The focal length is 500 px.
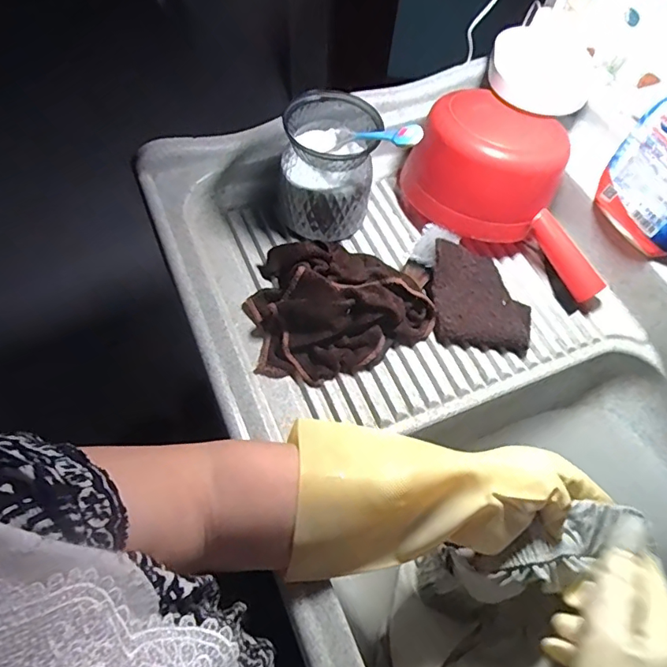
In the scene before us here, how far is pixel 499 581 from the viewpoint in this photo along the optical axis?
15.71 inches

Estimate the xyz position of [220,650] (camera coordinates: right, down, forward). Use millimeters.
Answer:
(-58, 162, 253)

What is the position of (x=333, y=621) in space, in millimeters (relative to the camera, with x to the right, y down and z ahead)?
(0, 210, 362)

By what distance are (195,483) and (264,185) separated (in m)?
0.374

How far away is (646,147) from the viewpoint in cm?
49.7

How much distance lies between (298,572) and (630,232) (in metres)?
0.482

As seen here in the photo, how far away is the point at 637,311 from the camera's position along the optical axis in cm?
57.3

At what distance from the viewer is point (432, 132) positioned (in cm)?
55.0

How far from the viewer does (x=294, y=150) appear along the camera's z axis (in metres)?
0.508

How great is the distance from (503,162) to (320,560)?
16.90 inches

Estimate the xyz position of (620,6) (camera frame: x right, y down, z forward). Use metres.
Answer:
(0.323, -0.367, 0.558)

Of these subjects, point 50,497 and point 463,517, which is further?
point 463,517

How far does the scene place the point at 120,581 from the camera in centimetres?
22.5

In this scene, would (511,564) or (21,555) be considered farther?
(511,564)

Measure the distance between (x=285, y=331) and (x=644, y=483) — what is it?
0.465 metres

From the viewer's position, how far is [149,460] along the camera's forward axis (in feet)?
1.046

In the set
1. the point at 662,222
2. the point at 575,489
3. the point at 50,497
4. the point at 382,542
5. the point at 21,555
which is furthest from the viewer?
the point at 662,222

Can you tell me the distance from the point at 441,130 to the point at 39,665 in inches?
21.49

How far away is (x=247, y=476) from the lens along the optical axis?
0.337m

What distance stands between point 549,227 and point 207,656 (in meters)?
0.527

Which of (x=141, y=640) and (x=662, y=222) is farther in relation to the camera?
(x=662, y=222)

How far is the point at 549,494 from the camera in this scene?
38.3 centimetres

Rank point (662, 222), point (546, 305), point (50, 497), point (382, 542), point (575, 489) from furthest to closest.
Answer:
point (546, 305), point (662, 222), point (575, 489), point (382, 542), point (50, 497)
